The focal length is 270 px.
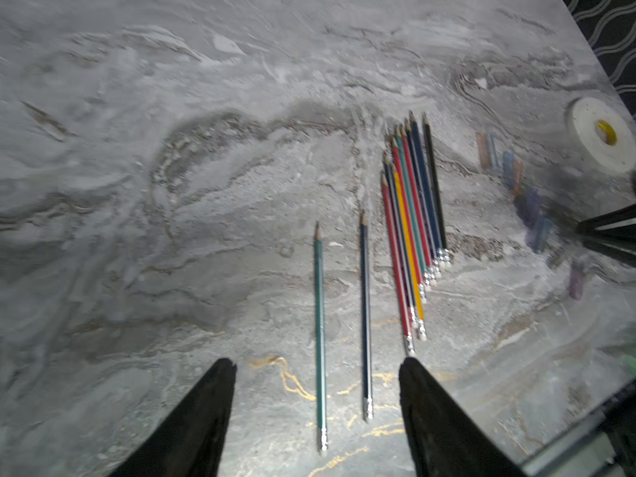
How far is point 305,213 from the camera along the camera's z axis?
27.8 centimetres

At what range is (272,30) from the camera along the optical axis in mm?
328

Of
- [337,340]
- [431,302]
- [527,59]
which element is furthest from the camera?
[527,59]

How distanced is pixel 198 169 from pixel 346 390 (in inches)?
9.48

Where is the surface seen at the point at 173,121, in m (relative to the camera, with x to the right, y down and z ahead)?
(-0.149, -0.113, 0.269)

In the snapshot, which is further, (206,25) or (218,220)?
(206,25)

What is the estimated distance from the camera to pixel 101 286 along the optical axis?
0.222 m

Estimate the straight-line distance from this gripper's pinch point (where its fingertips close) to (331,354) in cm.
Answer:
16.1

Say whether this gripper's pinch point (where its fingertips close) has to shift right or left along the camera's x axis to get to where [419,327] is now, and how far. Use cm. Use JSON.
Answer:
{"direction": "right", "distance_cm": 10.2}

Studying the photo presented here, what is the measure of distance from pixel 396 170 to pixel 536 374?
0.258 meters

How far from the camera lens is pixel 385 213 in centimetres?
30.0

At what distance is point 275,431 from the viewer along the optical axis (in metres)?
0.225

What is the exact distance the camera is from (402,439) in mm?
247

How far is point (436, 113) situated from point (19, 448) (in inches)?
19.63

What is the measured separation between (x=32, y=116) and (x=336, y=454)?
15.38 inches

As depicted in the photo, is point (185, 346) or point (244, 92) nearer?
point (185, 346)

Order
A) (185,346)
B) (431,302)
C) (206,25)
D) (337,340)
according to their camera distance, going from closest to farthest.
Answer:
(185,346) → (337,340) → (431,302) → (206,25)

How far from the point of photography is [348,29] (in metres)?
0.359

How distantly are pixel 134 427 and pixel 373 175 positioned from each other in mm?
303

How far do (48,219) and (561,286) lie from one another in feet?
1.783

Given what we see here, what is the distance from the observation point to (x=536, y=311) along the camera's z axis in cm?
31.4

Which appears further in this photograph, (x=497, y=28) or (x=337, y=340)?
(x=497, y=28)

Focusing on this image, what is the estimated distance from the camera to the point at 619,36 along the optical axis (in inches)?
18.48

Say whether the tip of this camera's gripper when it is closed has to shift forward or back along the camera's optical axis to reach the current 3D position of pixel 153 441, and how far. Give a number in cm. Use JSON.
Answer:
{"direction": "back", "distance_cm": 3.3}

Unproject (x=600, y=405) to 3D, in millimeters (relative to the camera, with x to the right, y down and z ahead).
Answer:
(314, 173, 304)

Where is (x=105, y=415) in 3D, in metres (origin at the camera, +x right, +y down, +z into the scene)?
(-0.157, 0.122, 0.204)

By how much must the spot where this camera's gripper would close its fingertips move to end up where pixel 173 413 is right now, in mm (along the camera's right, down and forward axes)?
(-39, -3, -25)
